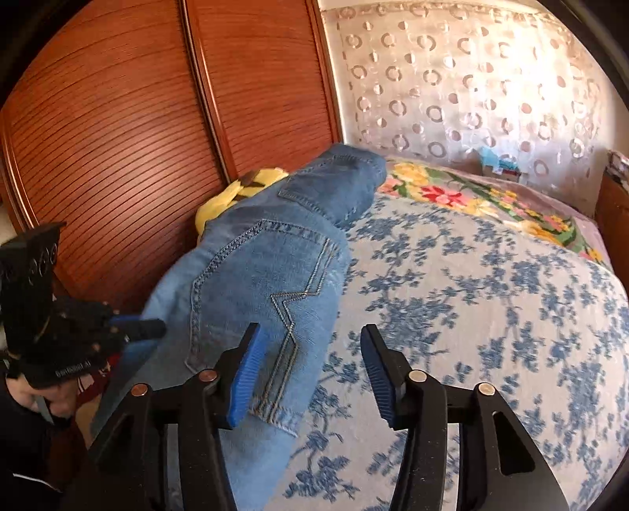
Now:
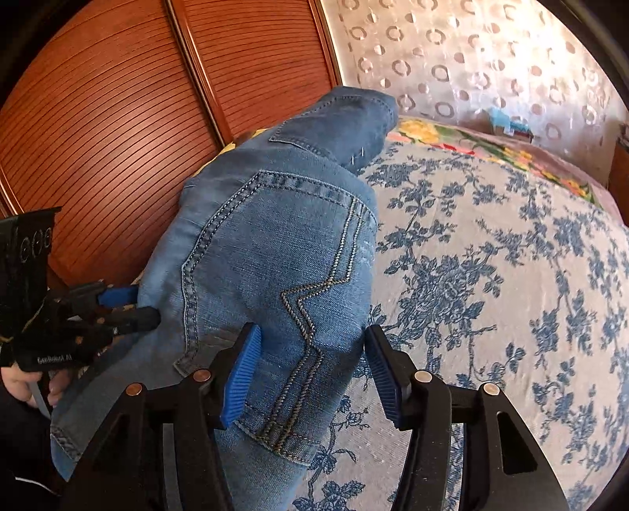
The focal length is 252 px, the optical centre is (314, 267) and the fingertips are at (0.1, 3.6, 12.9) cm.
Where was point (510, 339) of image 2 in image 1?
[459, 358]
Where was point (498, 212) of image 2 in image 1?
[463, 261]
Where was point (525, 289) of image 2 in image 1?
[476, 322]
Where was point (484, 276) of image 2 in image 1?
[442, 313]
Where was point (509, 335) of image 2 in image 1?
[459, 356]
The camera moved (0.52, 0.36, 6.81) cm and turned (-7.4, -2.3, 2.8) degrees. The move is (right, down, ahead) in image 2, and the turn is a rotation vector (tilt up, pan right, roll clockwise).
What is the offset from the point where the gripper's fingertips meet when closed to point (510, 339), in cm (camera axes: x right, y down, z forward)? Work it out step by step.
In image 1: (459, 358)
Lens distortion: too large to triangulate
Depth by eye: about 15.0 cm
Right of the camera: about 15.8 cm
Down from the camera: about 5.8 cm
Offset = (right, down, depth) - fingertips = (15.8, 5.8, 15.0) - (0.1, 3.6, 12.9) = (15.7, 2.2, 2.1) cm
Would the fingertips close on that exact spot? no
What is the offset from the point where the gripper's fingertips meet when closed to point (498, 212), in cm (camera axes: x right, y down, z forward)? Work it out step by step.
In image 1: (463, 261)
Lens distortion: too large to triangulate
Depth by eye: about 23.7 cm
Right of the camera: about 22.2 cm
Down from the camera: about -6.6 cm
Offset = (right, down, depth) - fingertips = (22.2, -6.6, 23.7) - (0.1, 3.6, 12.9) = (22.1, -10.2, 10.8) cm
Would the fingertips close on that exact spot? no
